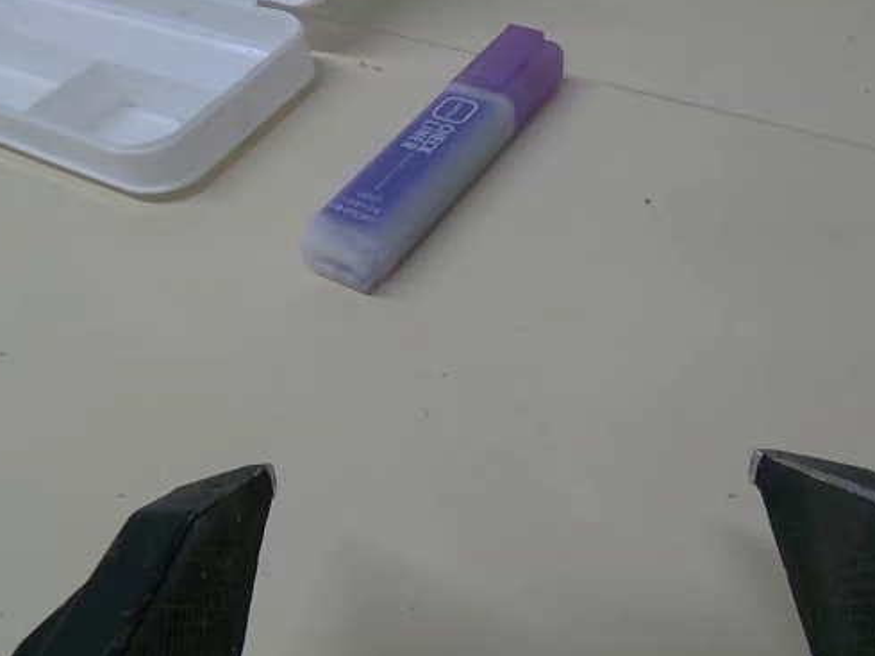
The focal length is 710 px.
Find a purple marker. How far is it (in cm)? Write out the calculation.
Location: (431, 152)
Endpoints: (406, 128), (467, 189)
Apparent size = √((467 − 406)² + (189 − 128)²) = 86 px
Real size ≈ 2.6 cm
Depth = focal length × real size / apparent size = 710 × 2.6 / 86 = 21.5 cm
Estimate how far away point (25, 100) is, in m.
0.251
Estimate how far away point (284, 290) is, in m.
0.200
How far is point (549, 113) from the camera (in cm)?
24.0
